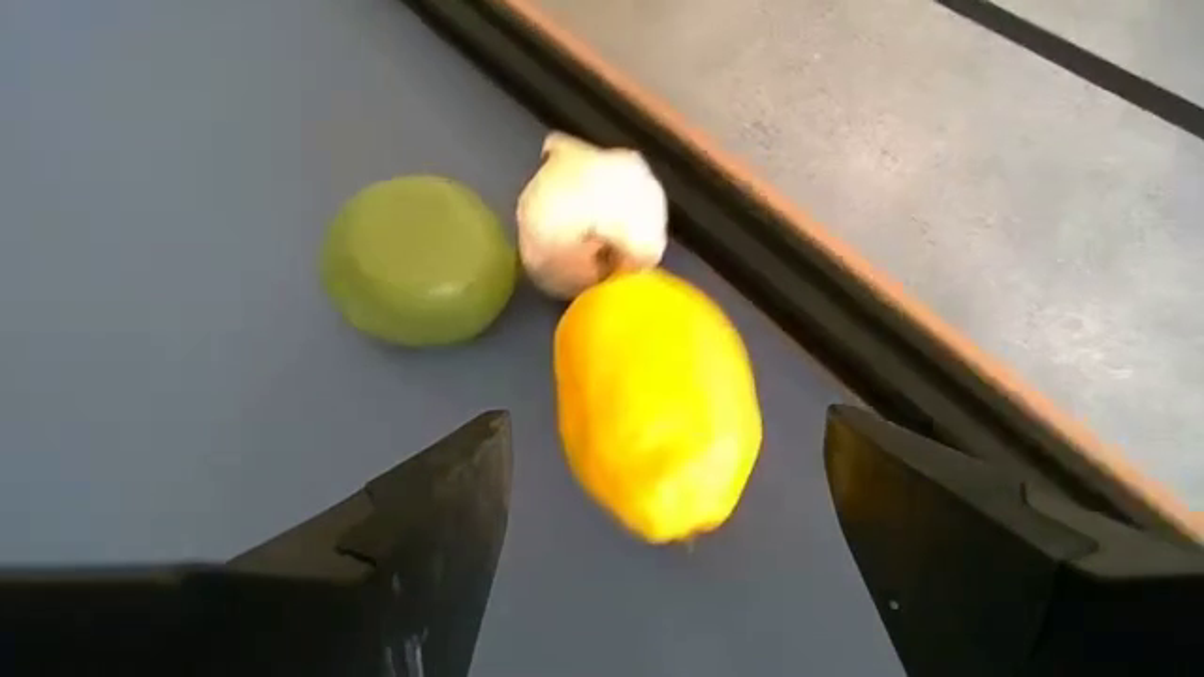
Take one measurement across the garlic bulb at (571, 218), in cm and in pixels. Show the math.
Physical span ~ 4.2 cm
Opposite edges: (518, 205), (666, 241)
Span in pixels = sqrt((666 - 518)**2 + (241 - 205)**2) = 152 px
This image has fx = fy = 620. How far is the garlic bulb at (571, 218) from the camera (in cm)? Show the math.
Depth = focal length * physical span / span in pixels = 620 * 4.2 / 152 = 17.1 cm
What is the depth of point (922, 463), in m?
0.08
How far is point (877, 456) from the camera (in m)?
0.09
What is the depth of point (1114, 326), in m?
1.03
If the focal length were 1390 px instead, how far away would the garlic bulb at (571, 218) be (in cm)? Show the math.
Depth = focal length * physical span / span in pixels = 1390 * 4.2 / 152 = 38.4 cm
